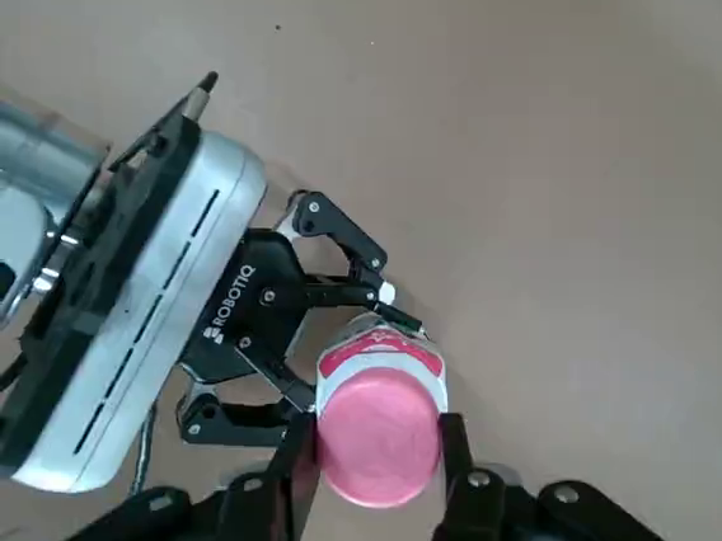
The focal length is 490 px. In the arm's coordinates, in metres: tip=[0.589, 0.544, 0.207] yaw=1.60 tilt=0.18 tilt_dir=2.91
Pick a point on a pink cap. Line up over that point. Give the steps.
Pink cap: pixel (376, 436)
Going straight down, the gripper lands at: (381, 433)
Error right in the image: about -0.001 m
Error up in the image: about 0.004 m
Image right, in the arm's axes = (cos(yaw), sin(yaw)) = (cos(1.60), sin(1.60)) = (-0.029, 1.000)
Image up, in the arm's axes = (-sin(yaw), cos(yaw)) = (-1.000, -0.029)
Move = error right * image right + error up * image up = -0.001 * (-0.029, 1.000) + 0.004 * (-1.000, -0.029) = (-0.004, -0.001) m
Target = tip + move = (0.589, 0.544) + (-0.004, -0.001) = (0.585, 0.543) m
Length of the move = sqrt((-0.004)^2 + (-0.001)^2) = 0.004 m
Lined up already (within 0.02 m)? 0.004 < 0.02, so yes
